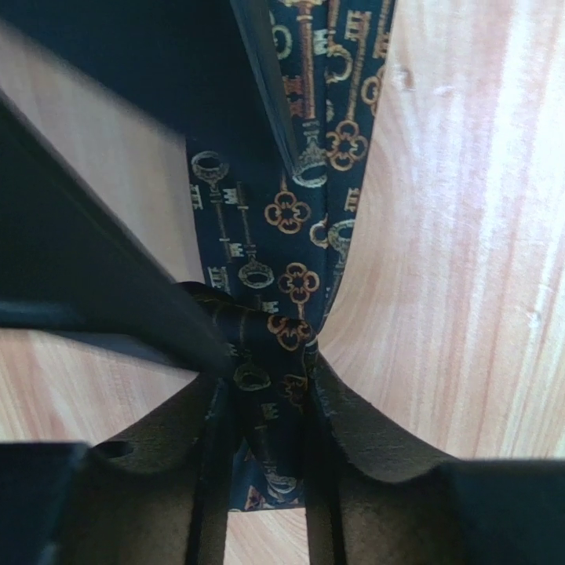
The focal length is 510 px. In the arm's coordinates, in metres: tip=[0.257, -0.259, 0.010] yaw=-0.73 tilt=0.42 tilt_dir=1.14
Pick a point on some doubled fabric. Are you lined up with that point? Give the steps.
Doubled fabric: at (273, 213)
Going straight down, the gripper lands at: (269, 352)
Offset right in the image ~ 0.001 m
Offset up in the image ~ 0.045 m
Image right, in the arm's axes = (cos(yaw), sin(yaw)) = (cos(-0.73), sin(-0.73)) = (0.745, -0.667)
Image up, in the arm's axes = (-sin(yaw), cos(yaw)) = (0.667, 0.745)
Move = offset right * image right + offset up * image up = 0.001 * (0.745, -0.667) + 0.045 * (0.667, 0.745) = (0.031, 0.033) m
Target = tip + move = (0.257, -0.259) + (0.031, 0.033) = (0.288, -0.226) m
Distance to move = sqrt(0.031**2 + 0.033**2) = 0.045 m
Lined up (within 0.02 m)? 0.045 >= 0.02, so no
